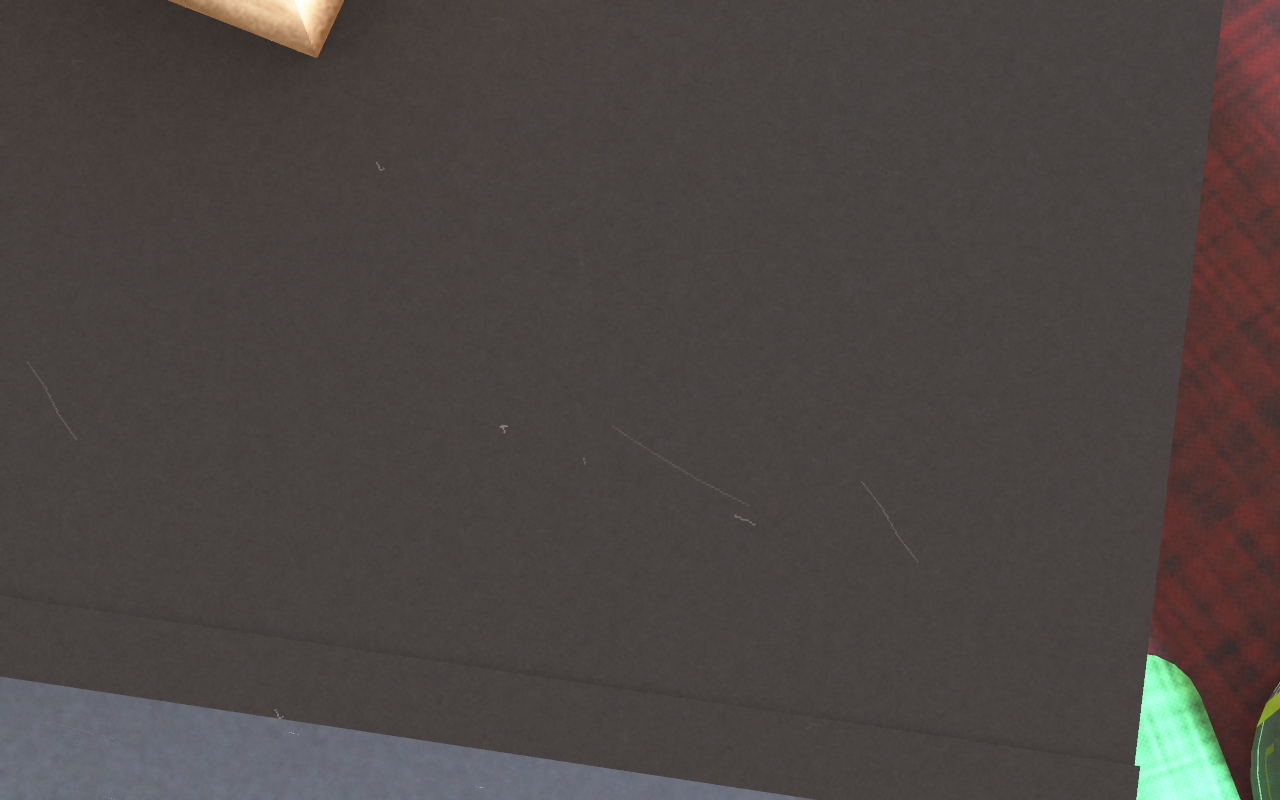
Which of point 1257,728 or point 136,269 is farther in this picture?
point 1257,728

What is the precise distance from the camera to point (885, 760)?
0.30 m

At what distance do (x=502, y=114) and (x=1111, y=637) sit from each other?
0.269 ft

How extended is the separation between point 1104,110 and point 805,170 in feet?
0.10

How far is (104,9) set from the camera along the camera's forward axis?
0.32 meters

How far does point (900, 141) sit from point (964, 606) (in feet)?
0.16

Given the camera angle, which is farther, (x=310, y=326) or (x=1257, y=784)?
(x=1257, y=784)

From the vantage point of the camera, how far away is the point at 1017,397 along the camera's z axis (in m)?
0.31

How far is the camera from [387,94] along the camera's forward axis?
0.32 meters

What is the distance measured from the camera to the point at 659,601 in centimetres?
30.3

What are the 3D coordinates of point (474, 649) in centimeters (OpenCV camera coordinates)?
(-1.6, 2.5, 30.3)

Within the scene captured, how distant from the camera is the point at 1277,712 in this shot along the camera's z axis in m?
0.78

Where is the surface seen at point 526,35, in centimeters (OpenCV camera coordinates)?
(-1.2, -3.8, 31.8)

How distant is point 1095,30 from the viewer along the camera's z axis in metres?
0.32

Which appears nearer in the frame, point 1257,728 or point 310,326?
point 310,326

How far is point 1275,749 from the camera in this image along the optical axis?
77.3 centimetres

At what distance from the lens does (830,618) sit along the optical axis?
30.2 centimetres

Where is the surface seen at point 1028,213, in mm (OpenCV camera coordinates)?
(40, -19, 312)

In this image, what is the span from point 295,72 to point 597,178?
0.03 m

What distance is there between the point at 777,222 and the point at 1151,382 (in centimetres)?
4.1

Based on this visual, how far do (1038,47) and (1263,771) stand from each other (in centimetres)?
50.6
